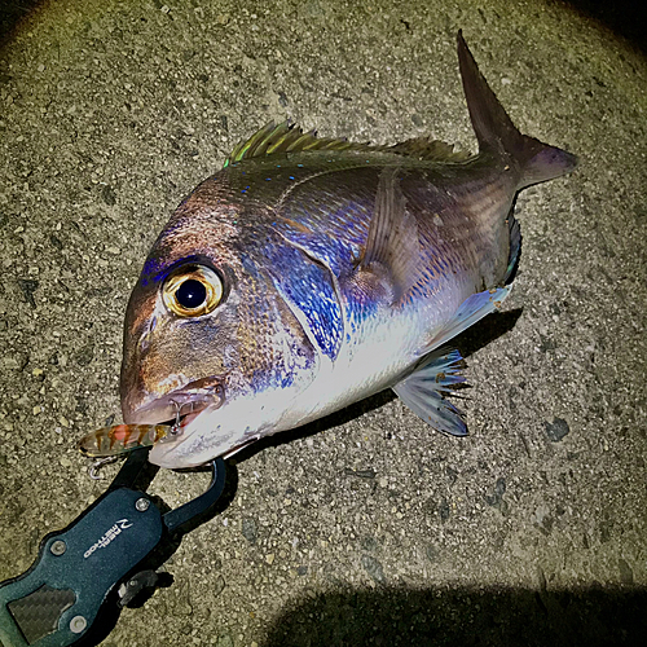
width of the fishing lure - 1.2 centimetres
distance from camera to the fish - 38.1 centimetres
